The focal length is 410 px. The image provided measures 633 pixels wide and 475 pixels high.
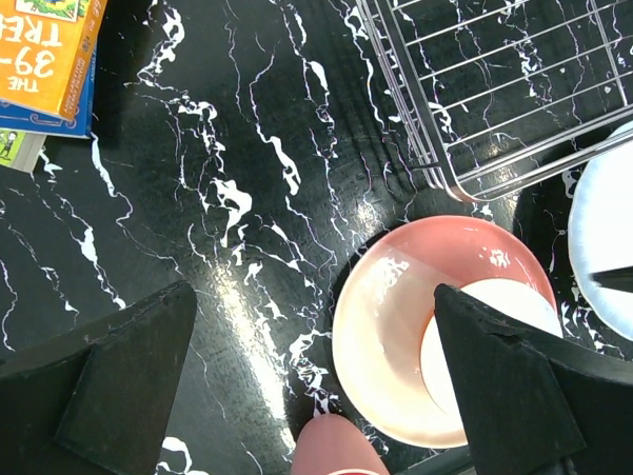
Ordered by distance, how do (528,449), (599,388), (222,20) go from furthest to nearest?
(222,20), (528,449), (599,388)

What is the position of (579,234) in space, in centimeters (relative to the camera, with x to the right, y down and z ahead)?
(22.3, -0.3, 34.2)

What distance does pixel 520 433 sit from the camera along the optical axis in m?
0.087

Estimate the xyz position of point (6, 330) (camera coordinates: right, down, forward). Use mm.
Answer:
(-254, 76, 336)

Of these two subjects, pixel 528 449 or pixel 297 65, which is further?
pixel 297 65

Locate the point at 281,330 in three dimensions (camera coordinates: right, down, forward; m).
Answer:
(-0.030, 0.081, 0.359)

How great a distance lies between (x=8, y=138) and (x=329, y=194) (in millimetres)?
248

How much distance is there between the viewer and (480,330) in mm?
108

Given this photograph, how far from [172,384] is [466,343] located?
89 mm

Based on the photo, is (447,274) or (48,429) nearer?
(48,429)

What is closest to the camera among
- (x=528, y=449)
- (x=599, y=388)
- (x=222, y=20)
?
(x=599, y=388)

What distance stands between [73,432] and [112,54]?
1.118ft

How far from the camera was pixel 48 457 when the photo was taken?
0.230 ft

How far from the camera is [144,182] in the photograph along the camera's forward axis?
1.121ft

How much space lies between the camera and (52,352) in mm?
82

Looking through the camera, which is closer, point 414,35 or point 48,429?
point 48,429

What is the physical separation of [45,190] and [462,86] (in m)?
0.366

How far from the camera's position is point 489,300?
309mm

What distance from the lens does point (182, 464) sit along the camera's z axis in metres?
0.356

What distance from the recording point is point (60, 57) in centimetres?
28.0

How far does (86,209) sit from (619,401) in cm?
36.7

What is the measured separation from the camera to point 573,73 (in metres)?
0.374

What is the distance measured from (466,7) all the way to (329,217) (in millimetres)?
224
